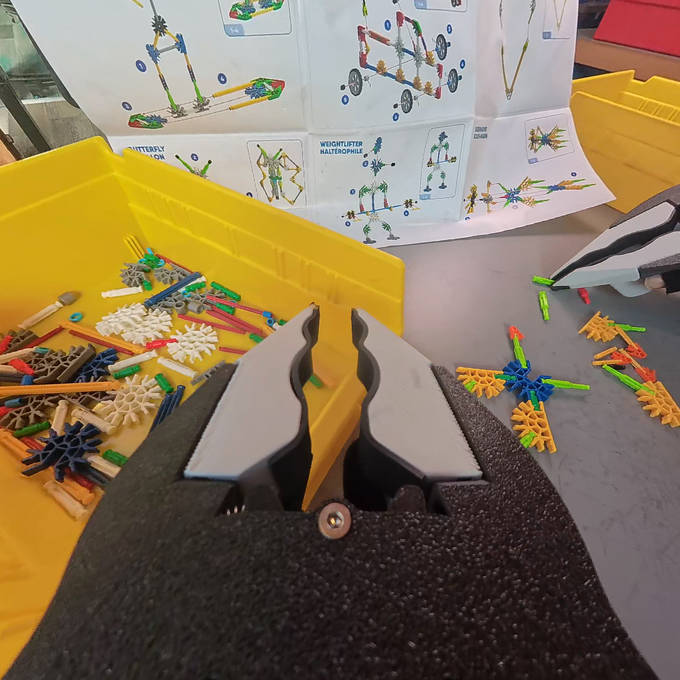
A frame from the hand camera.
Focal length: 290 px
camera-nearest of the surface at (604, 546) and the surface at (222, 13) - the surface at (604, 546)
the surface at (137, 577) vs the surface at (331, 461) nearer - the surface at (137, 577)
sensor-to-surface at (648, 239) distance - 26.3 cm
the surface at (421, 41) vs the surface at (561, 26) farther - the surface at (561, 26)
